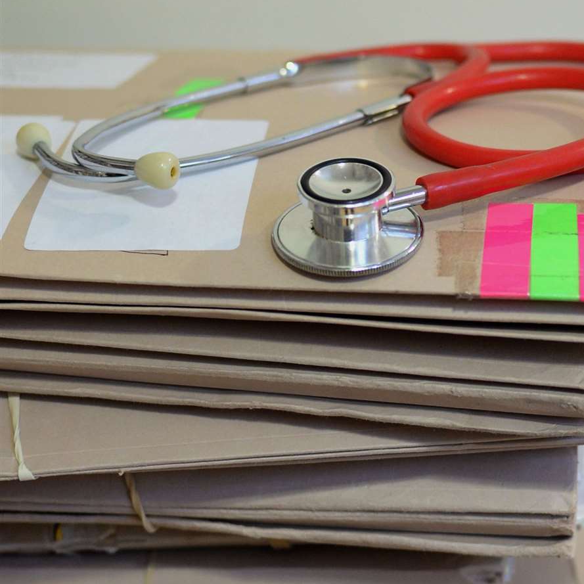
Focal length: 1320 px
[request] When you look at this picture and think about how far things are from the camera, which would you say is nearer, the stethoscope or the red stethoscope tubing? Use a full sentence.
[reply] Of the stethoscope and the red stethoscope tubing, nearest the camera position is the stethoscope.
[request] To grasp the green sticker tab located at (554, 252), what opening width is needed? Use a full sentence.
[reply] To grasp the green sticker tab located at (554, 252), the gripper must open about 1.5 cm.
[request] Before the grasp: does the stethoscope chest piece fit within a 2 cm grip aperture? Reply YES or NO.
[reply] NO
